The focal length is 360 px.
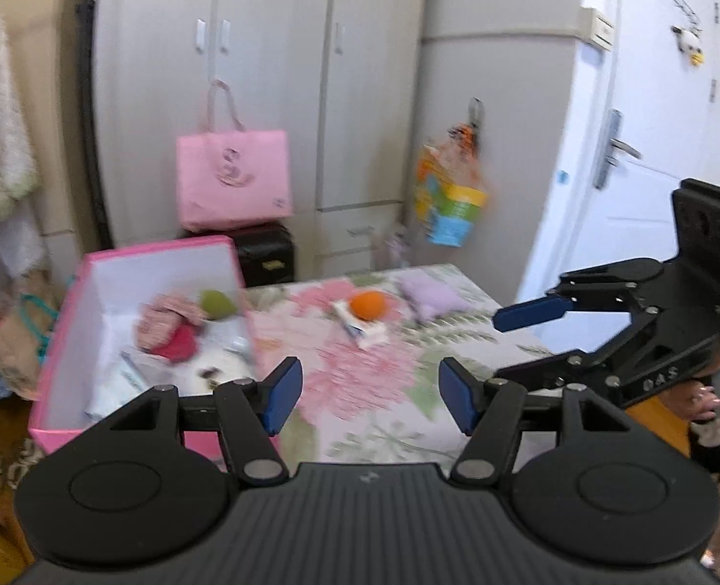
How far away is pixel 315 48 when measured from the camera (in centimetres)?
90.6

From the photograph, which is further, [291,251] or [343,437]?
[291,251]

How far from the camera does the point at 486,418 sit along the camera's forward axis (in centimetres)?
8.2

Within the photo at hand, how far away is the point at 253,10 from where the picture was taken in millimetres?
759

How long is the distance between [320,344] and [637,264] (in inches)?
14.51

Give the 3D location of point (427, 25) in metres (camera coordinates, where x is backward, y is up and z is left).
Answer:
(-1.020, 0.949, -0.238)

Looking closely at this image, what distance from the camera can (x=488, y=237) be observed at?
38.07 inches

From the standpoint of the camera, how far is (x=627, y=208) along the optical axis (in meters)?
0.86

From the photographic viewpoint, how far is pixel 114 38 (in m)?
0.62

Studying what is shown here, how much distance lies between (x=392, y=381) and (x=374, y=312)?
94 millimetres

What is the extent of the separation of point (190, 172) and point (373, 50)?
0.69 m

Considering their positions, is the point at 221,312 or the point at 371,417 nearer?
the point at 371,417

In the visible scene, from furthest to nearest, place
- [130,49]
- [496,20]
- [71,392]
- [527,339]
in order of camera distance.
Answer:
[496,20] > [130,49] > [527,339] > [71,392]

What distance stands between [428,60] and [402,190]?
0.51m

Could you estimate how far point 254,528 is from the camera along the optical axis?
0.04 meters

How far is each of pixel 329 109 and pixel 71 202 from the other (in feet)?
3.00

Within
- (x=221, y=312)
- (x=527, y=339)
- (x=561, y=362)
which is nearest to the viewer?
(x=561, y=362)

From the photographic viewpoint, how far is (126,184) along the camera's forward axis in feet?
2.84

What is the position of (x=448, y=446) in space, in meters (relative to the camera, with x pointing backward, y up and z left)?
(-0.344, -0.160, -0.090)

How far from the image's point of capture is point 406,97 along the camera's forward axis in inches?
44.68

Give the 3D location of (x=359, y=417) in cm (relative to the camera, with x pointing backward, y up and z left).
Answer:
(-37.1, -13.3, 0.1)

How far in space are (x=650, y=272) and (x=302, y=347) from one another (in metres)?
0.39
